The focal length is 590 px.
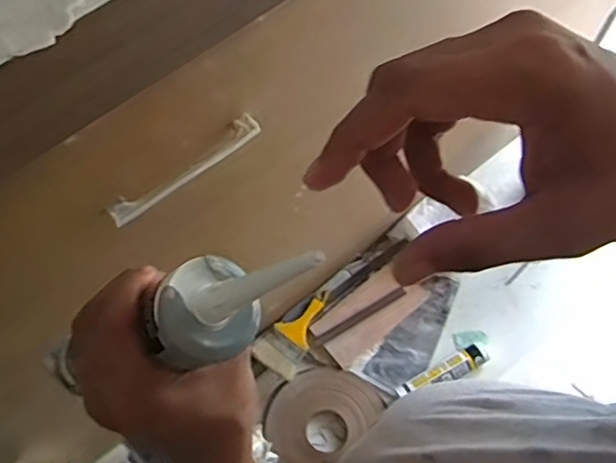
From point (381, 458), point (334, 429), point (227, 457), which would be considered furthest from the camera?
point (334, 429)

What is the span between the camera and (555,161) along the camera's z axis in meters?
0.21

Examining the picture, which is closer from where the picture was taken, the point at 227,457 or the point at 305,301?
the point at 227,457

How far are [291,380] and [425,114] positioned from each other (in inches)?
43.98

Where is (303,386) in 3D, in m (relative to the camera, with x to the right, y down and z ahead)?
(-0.010, 0.331, 1.257)

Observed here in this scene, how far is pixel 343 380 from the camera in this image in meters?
1.26

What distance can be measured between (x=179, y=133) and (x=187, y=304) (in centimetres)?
38.3

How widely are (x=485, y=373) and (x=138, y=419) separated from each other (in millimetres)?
1067

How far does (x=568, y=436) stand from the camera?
1.102ft

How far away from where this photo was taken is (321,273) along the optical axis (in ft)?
4.28

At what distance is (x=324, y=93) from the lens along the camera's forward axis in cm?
77.0

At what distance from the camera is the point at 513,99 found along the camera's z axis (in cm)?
19.4

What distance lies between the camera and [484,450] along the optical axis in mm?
365

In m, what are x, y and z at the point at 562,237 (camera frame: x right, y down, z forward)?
(0.092, 0.002, 0.214)

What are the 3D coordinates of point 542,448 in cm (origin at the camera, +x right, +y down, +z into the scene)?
(13.2, 12.2, 33.2)

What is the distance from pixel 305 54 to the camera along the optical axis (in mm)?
745

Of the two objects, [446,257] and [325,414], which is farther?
[325,414]

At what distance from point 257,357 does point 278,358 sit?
0.04 meters

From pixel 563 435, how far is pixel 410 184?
20.1 centimetres

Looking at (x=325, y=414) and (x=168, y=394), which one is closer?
(x=168, y=394)

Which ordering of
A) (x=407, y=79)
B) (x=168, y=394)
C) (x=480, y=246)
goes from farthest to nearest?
(x=168, y=394) → (x=480, y=246) → (x=407, y=79)

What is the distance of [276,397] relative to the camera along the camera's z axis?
4.112 feet
